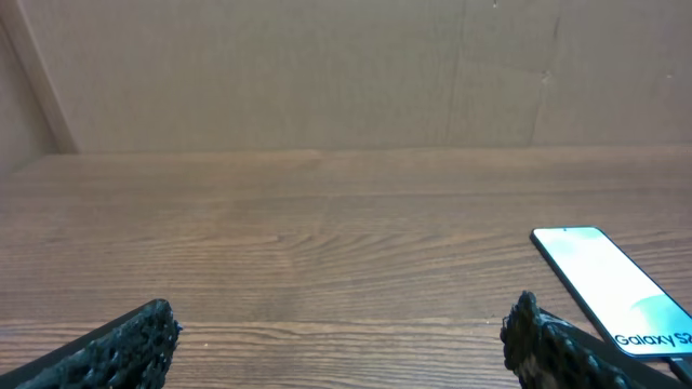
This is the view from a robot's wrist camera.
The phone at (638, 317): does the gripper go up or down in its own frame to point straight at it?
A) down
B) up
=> A
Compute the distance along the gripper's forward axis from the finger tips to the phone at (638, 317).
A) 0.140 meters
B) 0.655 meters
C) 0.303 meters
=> A
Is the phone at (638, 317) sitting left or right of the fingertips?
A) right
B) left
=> A
